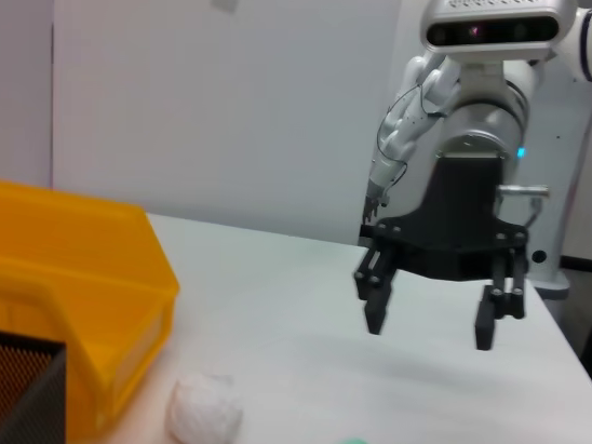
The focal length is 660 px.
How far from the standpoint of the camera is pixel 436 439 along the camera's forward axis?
47.7 centimetres

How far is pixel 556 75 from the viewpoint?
193.7 centimetres

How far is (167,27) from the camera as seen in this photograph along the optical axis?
30.13 inches

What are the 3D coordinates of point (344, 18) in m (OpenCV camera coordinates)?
(0.055, -0.234, 0.763)

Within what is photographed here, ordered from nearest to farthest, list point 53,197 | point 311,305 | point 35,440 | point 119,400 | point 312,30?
point 35,440 < point 119,400 < point 53,197 < point 311,305 < point 312,30

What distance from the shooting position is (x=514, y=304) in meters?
0.389

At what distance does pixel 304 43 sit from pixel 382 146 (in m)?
1.229

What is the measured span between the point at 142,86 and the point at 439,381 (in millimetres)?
485

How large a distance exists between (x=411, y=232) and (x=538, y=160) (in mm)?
1724

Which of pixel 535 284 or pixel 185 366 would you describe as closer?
pixel 185 366

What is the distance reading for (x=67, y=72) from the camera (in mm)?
783

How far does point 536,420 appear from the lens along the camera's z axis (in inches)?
20.33

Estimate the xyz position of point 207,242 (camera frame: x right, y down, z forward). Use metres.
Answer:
(-0.102, 0.024, 0.759)

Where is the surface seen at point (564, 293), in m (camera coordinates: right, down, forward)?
(0.829, 0.221, 2.073)

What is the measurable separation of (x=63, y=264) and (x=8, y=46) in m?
0.293

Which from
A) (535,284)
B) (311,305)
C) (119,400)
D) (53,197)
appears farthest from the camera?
(535,284)

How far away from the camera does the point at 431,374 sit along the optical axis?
0.559 meters

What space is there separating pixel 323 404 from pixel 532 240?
5.715 feet

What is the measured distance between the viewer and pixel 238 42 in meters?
0.770

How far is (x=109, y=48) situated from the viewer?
77.3 centimetres

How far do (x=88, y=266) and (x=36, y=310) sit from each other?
13.1 cm

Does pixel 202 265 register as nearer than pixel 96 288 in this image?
No

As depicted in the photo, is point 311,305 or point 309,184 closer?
point 311,305
